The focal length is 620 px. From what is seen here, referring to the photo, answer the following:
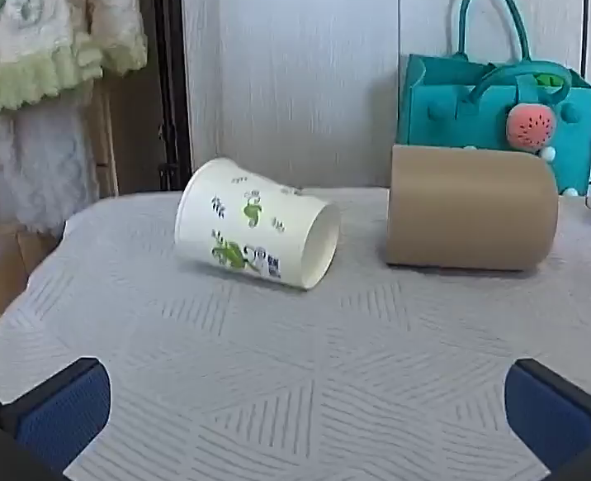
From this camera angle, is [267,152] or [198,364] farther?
[267,152]

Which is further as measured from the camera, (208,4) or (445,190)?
(208,4)

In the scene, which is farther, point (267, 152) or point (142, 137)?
point (142, 137)

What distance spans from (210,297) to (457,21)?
0.78 metres

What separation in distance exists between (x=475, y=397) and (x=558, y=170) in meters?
0.69

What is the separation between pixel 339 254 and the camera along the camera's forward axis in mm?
400

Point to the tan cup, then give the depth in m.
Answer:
(470, 208), 0.348 m

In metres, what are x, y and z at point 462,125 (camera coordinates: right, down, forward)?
(0.229, -0.157, 0.813)

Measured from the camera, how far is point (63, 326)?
317 millimetres

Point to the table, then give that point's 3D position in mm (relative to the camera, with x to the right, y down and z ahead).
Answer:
(295, 372), at (0, 62, 285)

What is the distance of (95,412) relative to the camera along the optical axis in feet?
0.41

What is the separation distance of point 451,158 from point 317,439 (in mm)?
196

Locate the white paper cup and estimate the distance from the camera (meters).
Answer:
(257,225), 0.342 meters

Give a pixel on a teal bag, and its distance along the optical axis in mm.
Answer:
(497, 116), 805 mm

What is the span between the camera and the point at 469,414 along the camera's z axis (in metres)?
0.25

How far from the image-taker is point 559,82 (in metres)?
0.81

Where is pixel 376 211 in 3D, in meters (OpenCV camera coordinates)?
(0.062, -0.023, 0.469)

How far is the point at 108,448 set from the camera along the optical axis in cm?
23.4

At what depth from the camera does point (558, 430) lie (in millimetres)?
110

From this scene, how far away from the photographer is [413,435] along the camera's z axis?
0.24 meters

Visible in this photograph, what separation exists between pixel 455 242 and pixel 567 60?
79.9 centimetres
